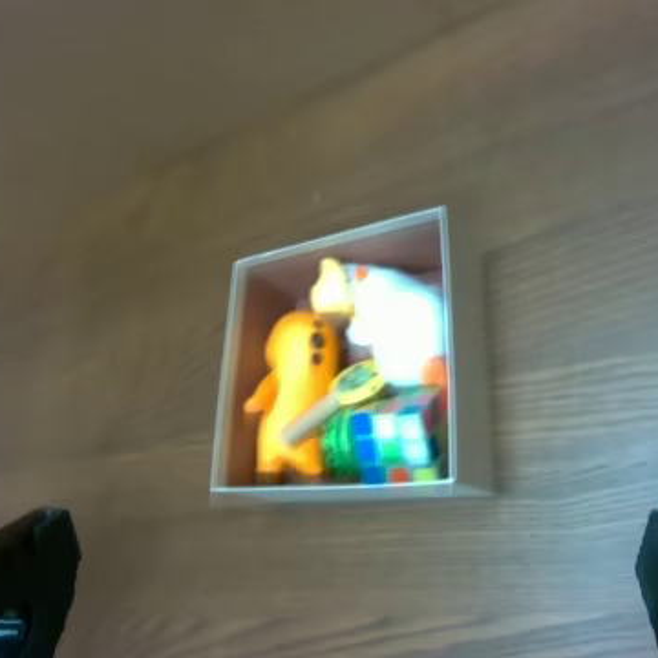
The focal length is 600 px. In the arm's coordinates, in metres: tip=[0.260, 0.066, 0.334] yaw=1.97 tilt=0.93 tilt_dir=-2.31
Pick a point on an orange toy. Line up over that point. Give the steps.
Orange toy: pixel (304, 337)
Spot straight below the gripper: (611, 563)
Offset right in the image ≈ -0.203 m
Offset up in the image ≈ 0.170 m
Image right, in the arm's axes = (cos(yaw), sin(yaw)) = (cos(1.97), sin(1.97)) = (-0.389, 0.921)
Image up, in the arm's axes = (-sin(yaw), cos(yaw)) = (-0.921, -0.389)
Move = offset right × image right + offset up × image up = -0.203 × (-0.389, 0.921) + 0.170 × (-0.921, -0.389) = (-0.078, -0.253) m
Target = tip + move = (0.260, 0.066) + (-0.078, -0.253) = (0.182, -0.187) m
Length of the move = √((-0.078)² + (-0.253)²) = 0.265 m
Lined up before moving (within 0.02 m)? 0.265 ≥ 0.02, so no
